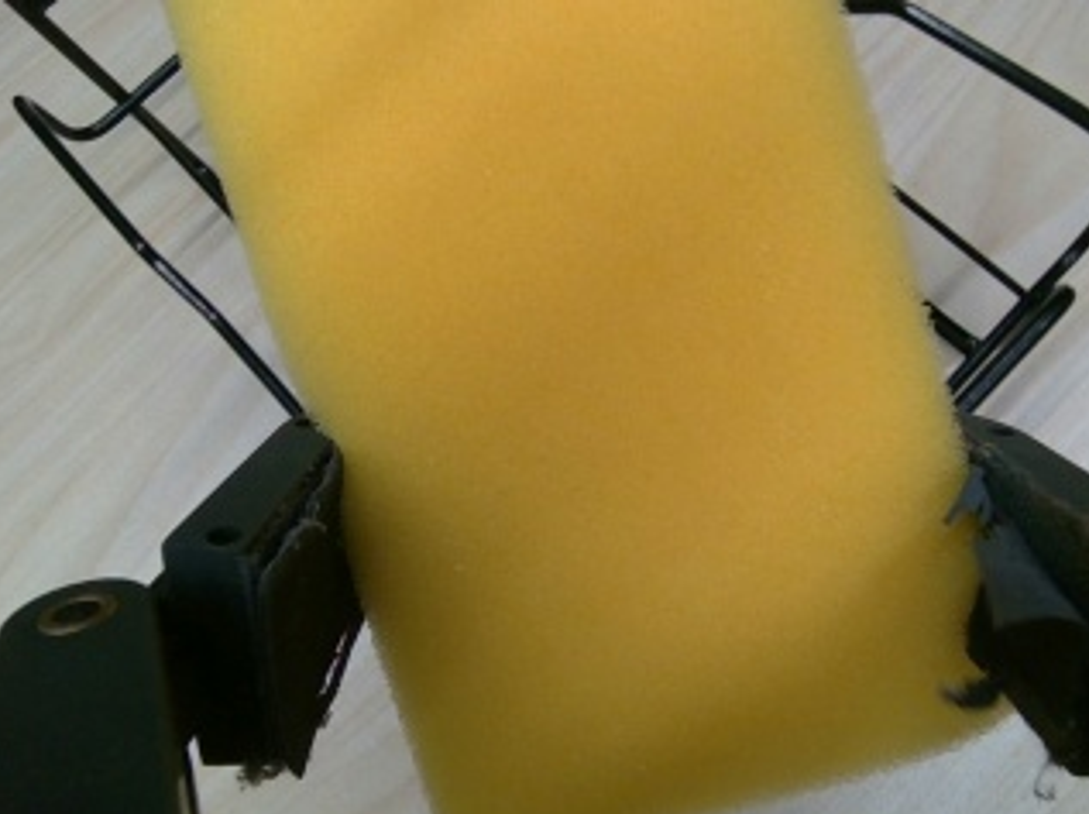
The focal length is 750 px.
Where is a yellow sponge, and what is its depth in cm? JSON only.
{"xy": [589, 376], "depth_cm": 8.0}
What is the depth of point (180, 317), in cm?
21.4
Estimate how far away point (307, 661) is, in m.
0.075
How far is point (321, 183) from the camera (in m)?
0.082
